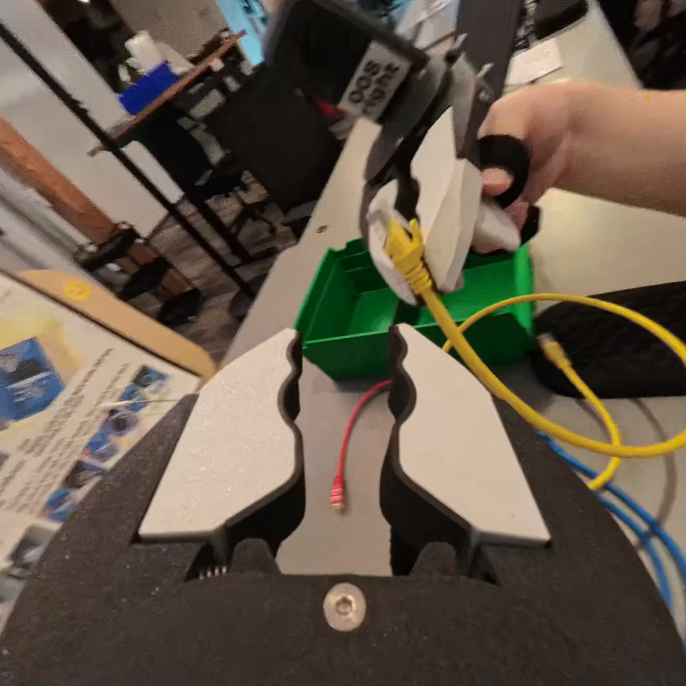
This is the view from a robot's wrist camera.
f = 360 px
Depth reading at the spot at 340,458? A rough figure will do. -> 439 mm.
How far into the scene is the spot at 308,232, counting from the camera? A rough figure will do. -> 1011 mm.
With the spot at 361,450 as zero, what's the depth of the spot at 32,211? A rough figure will do. -> 3386 mm.
